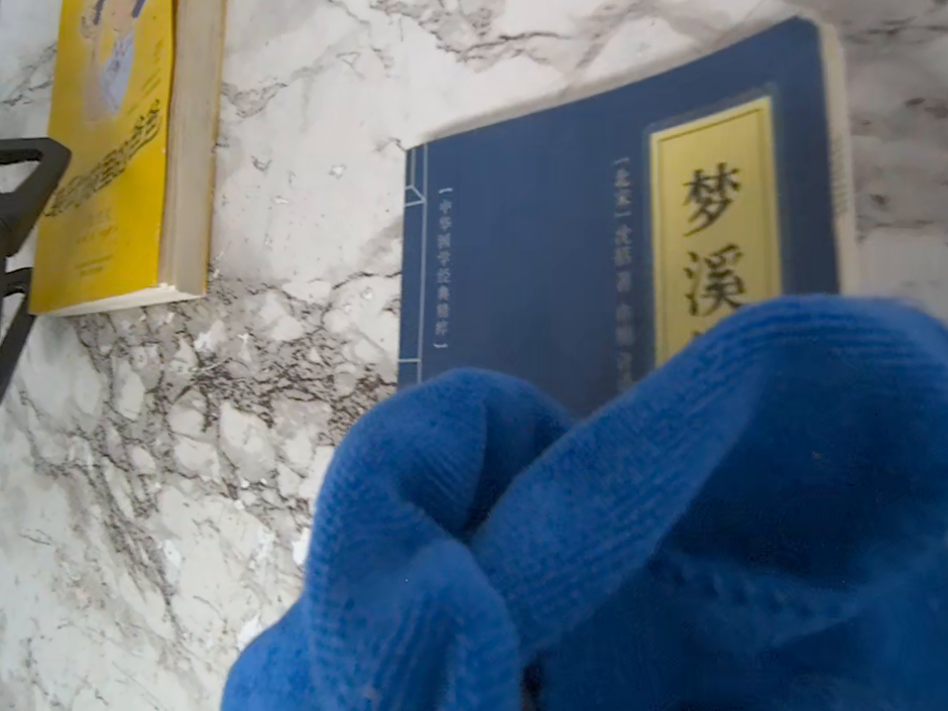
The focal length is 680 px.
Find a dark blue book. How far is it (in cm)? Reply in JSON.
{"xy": [600, 222], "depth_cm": 19.2}
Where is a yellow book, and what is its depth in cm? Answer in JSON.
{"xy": [136, 71], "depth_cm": 32.3}
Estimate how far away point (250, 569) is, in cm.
26.5
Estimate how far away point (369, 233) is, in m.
0.251
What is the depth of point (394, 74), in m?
0.254
